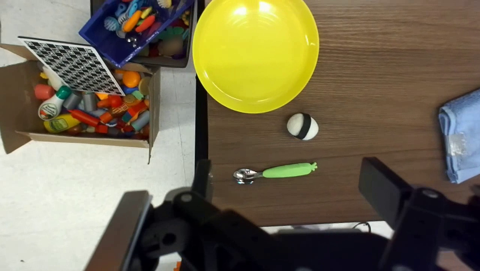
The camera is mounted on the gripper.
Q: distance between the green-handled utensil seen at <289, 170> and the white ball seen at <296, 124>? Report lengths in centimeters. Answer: I'd say 9.8 centimeters.
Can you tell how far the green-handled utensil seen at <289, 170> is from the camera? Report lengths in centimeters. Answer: The depth is 48.3 centimeters.
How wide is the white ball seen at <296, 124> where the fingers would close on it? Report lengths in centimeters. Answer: It's about 5.0 centimeters across.
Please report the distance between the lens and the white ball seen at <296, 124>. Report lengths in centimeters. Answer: The depth is 42.3 centimeters.
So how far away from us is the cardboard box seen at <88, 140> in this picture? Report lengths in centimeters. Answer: Depth: 95.8 centimeters.
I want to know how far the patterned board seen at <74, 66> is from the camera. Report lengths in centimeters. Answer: Around 81.1 centimeters.
